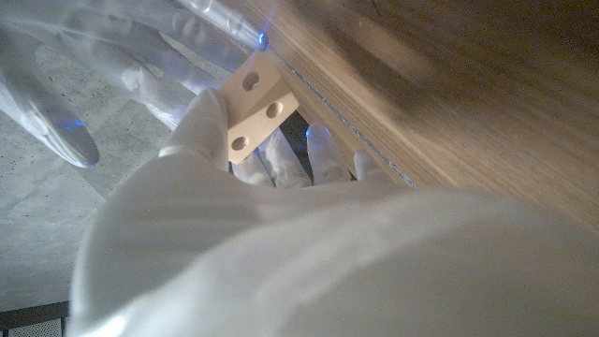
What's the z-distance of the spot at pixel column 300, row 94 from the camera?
47.5 centimeters, roughly.

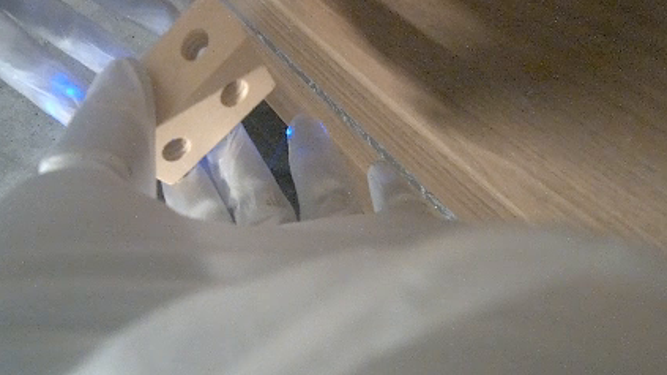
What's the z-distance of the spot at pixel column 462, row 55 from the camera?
16.4 centimeters, roughly.

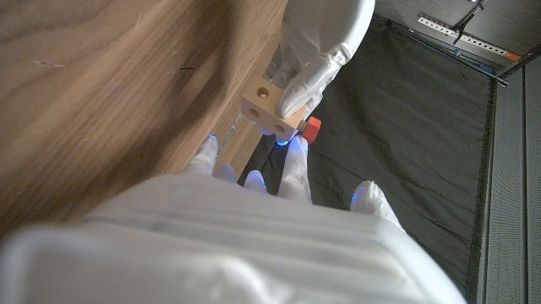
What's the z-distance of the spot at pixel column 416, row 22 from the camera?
146.1 centimeters, roughly.

